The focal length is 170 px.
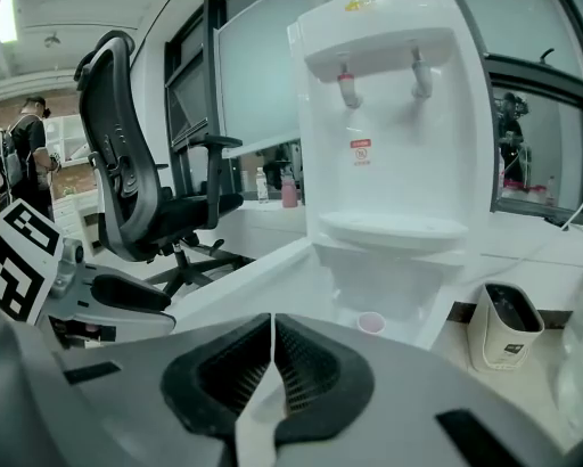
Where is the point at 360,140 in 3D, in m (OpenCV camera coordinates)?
(0.115, -0.150, 0.251)

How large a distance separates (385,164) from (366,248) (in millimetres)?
138

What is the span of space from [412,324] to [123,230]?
0.837 meters

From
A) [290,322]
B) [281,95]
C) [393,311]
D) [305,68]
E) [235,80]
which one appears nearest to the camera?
[290,322]

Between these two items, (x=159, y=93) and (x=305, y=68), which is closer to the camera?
(x=305, y=68)

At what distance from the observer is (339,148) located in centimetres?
27.3

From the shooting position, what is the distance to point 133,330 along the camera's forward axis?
0.340ft

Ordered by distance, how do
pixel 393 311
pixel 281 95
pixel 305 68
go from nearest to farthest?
pixel 305 68 < pixel 393 311 < pixel 281 95

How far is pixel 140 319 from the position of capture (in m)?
0.115

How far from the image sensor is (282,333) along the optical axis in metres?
0.091

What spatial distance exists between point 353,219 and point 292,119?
0.942m

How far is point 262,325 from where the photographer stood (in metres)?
0.091

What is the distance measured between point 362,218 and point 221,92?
5.016 feet

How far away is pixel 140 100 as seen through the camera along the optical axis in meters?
1.250

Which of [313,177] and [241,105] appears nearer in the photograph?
[313,177]

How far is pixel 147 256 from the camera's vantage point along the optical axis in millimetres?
480

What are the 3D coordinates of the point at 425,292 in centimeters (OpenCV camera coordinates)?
(28.6, 12.6, 31.2)

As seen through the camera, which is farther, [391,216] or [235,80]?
[235,80]

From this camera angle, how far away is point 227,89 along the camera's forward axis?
41.24 inches

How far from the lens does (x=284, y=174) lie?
121.5 centimetres

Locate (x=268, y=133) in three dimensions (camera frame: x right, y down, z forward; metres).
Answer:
(-0.149, -0.669, 1.041)

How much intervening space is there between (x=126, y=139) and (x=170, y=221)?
28.2 centimetres

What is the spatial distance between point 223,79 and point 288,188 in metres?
1.176
